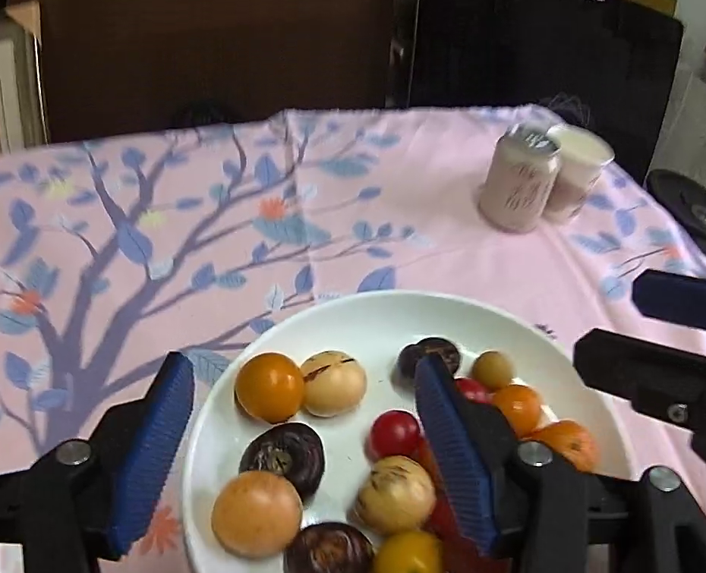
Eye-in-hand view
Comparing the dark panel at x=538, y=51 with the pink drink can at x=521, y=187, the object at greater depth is the dark panel.
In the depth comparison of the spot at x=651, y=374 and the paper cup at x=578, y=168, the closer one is the spot at x=651, y=374.
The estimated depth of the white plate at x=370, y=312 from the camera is thirty-one centimetres.
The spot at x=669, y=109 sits one hundred thirty centimetres from the camera.
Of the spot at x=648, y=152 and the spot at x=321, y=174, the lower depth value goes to the spot at x=321, y=174.
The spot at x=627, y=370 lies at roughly twelve centimetres from the camera.
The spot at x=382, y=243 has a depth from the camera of forty centimetres.
